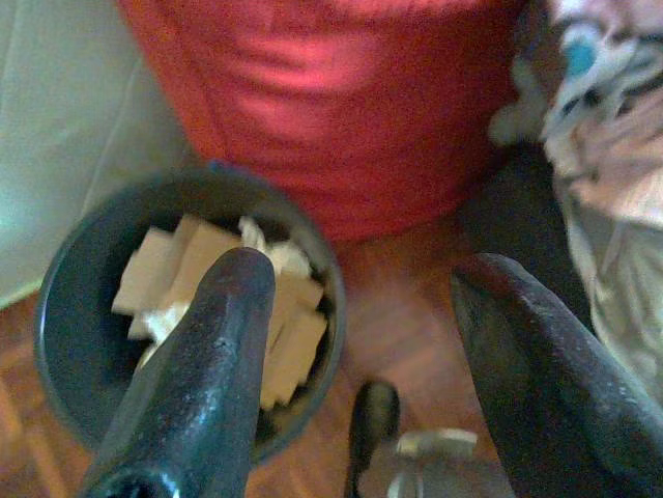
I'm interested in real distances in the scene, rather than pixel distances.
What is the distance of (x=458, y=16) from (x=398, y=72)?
0.057 metres

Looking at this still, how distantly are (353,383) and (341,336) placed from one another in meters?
0.251

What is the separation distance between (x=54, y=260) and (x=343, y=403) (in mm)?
441

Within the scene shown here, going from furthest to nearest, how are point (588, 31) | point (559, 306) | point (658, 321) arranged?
point (658, 321) > point (588, 31) > point (559, 306)

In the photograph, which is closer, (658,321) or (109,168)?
(658,321)

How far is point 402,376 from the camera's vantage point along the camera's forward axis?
65.5 cm

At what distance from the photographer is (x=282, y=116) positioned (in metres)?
0.337

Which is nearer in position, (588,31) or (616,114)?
(588,31)

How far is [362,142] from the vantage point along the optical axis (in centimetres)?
40.2

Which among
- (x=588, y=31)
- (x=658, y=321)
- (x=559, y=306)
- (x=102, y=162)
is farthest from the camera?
(x=102, y=162)

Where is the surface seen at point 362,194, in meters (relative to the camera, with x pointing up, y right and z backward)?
(0.067, 0.036, -0.504)

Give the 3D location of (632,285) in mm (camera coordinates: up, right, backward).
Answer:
(-35, 294, -402)

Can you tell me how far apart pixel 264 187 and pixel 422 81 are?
0.614 ft

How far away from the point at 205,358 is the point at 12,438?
0.800 metres

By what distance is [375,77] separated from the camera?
0.322 m

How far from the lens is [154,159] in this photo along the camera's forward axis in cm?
51.6

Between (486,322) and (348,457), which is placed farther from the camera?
(348,457)

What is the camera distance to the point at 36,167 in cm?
43.3

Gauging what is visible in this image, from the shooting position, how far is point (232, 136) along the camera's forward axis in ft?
1.211

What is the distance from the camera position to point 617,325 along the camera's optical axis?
446mm

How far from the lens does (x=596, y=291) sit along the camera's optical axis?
45.8 cm

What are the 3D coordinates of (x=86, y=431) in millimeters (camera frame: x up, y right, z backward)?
(-163, -222, -372)

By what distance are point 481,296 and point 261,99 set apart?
0.273 meters
